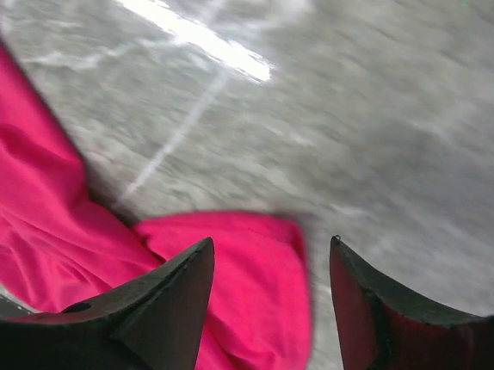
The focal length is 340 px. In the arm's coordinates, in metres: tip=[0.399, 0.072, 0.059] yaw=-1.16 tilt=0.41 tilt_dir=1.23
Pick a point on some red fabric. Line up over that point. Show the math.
Red fabric: pixel (67, 251)
Spot straight below the gripper: (299, 193)
Offset right in the image ≈ -0.165 m
Offset up in the image ≈ -0.065 m
Image right, in the arm's axes = (cos(yaw), sin(yaw)) = (cos(-1.16), sin(-1.16)) = (0.399, -0.917)
Image up, in the arm's axes = (-sin(yaw), cos(yaw)) = (0.917, 0.399)
Move = offset right × image right + offset up × image up = -0.165 × (0.399, -0.917) + (-0.065) × (0.917, 0.399) = (-0.125, 0.125) m
Goal = tip + move = (0.399, 0.072) + (-0.125, 0.125) = (0.274, 0.197) m
Length of the move = √((-0.125)² + 0.125²) = 0.177 m
Lined up before the move (within 0.02 m)? 0.177 ≥ 0.02, so no
